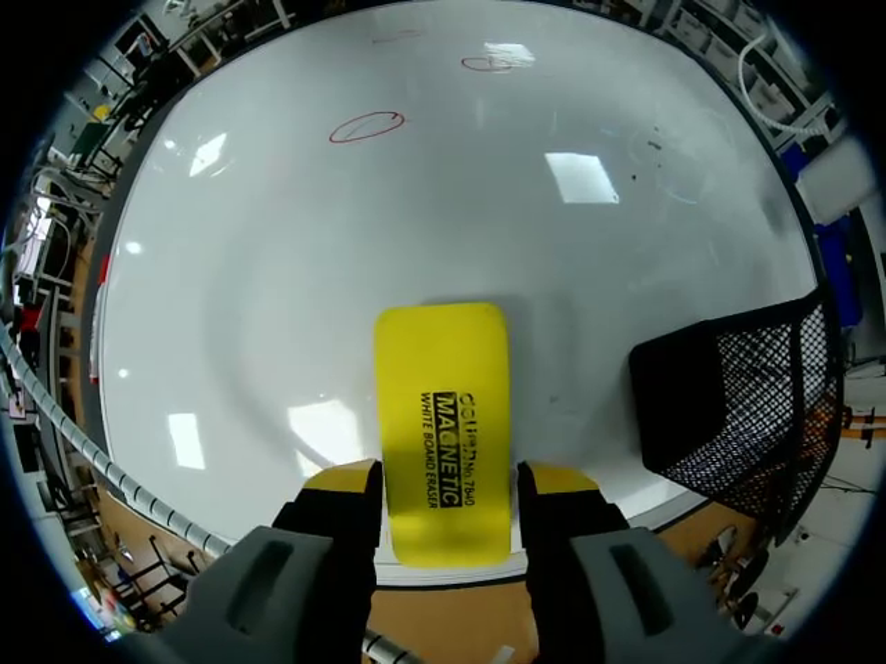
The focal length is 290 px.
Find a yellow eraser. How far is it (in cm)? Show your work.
Location: (440, 356)
Edges: (380, 439), (509, 432)
Apparent size = √((509 − 380)² + (439 − 432)²) = 129 px
Real size ≈ 4.8 cm
Depth = focal length × real size ÷ apparent size = 290 × 4.8 ÷ 129 = 10.8 cm
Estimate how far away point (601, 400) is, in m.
0.128
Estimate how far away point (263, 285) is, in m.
0.137
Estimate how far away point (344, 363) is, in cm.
13.2
